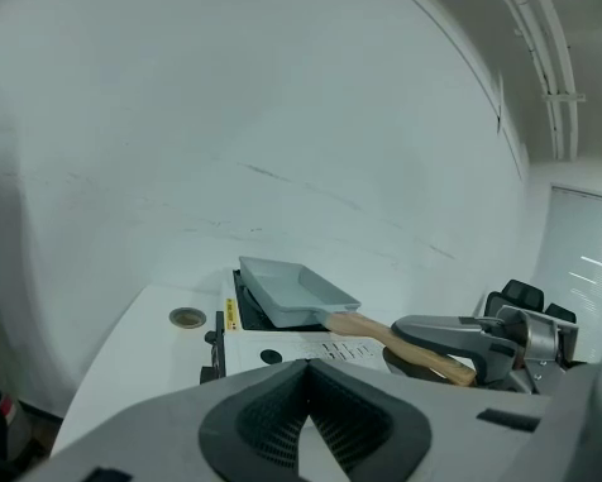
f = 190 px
Point (434,275) appears at a camera distance of 76.9cm.
Point (443,290) appears at a camera distance of 84.3cm.
Point (156,232) appears at a camera distance of 36.5cm.
Point (273,304) appears at a camera distance of 23.3cm.
